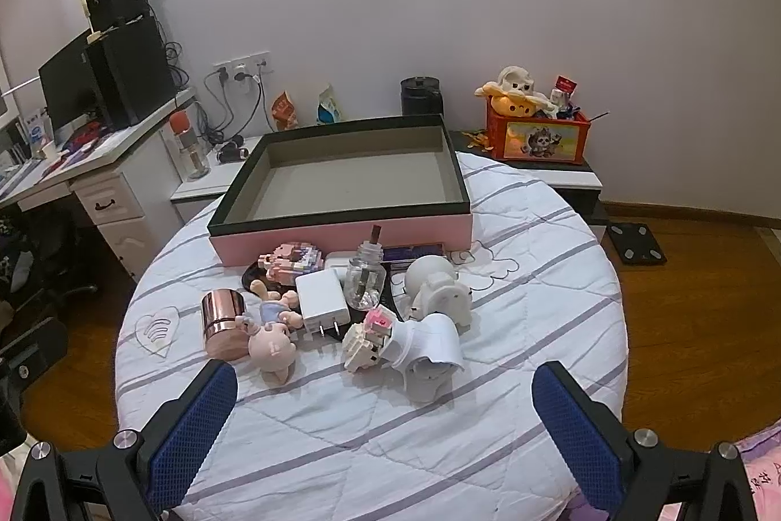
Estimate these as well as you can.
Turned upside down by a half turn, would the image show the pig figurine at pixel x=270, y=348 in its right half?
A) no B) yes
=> B
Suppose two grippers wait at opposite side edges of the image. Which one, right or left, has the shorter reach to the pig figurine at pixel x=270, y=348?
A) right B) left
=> B
